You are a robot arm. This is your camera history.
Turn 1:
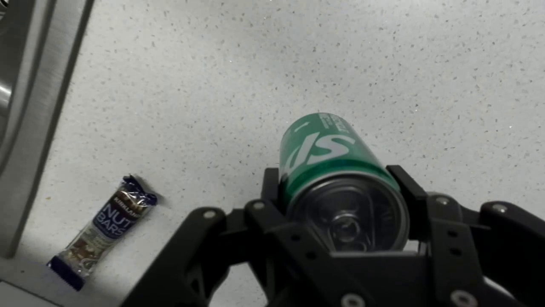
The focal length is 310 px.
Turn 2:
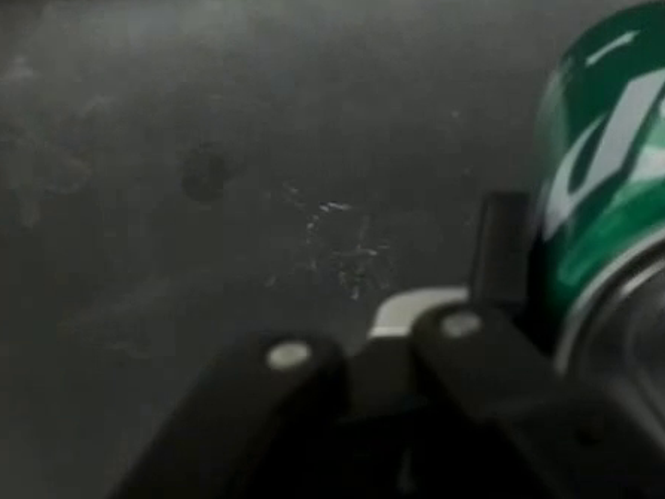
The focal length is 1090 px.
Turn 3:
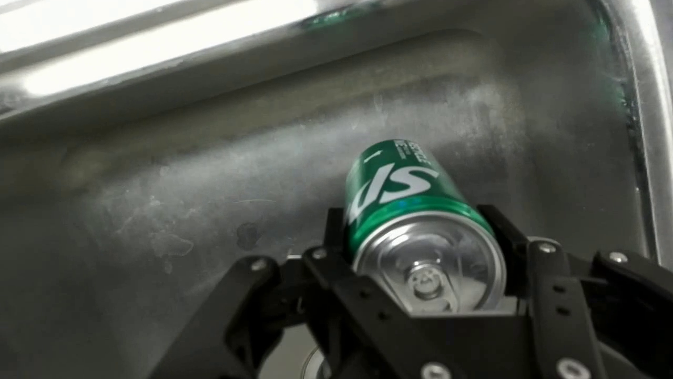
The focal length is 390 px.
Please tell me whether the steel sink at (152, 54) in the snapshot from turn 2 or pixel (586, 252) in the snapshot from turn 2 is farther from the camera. the steel sink at (152, 54) in the snapshot from turn 2
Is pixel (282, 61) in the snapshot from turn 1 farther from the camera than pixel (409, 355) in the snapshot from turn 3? yes
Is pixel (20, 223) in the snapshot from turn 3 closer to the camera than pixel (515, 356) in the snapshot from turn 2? no
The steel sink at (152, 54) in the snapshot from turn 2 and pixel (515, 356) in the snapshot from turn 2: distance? 32.4 centimeters
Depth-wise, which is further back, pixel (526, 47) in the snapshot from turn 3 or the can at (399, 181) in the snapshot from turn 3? pixel (526, 47) in the snapshot from turn 3
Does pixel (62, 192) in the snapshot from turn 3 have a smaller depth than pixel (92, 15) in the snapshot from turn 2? yes
